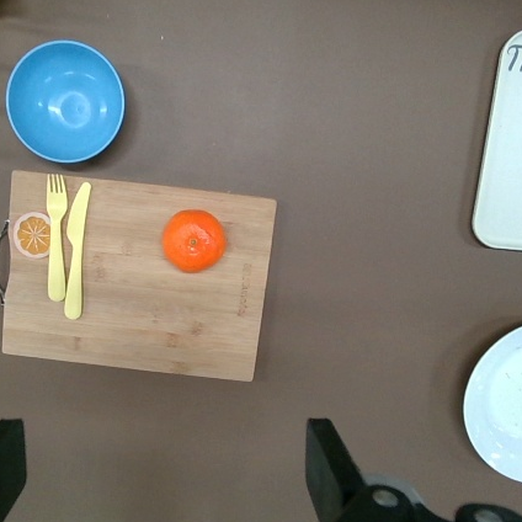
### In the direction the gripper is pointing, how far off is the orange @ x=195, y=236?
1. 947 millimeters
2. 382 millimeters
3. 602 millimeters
2.

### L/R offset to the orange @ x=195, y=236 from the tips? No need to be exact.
Right 7 millimeters

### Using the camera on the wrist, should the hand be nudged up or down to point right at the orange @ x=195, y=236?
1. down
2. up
2.

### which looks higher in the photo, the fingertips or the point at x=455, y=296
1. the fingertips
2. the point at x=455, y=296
2.

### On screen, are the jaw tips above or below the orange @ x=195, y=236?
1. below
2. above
1.

